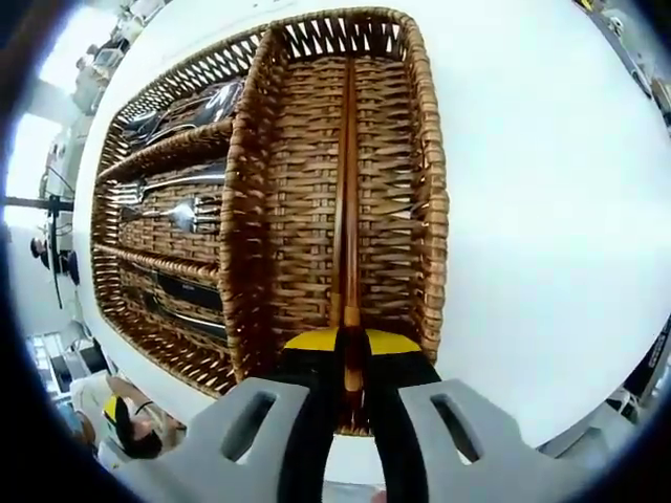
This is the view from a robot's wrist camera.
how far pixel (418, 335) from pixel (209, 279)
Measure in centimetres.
10.5 centimetres
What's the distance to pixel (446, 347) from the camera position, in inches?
5.0 inches
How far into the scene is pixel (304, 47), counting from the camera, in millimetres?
120 millimetres
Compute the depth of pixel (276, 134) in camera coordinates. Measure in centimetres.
12.9 centimetres
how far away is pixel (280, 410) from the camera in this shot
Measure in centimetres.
4.5 centimetres
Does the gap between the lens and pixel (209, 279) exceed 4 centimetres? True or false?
true
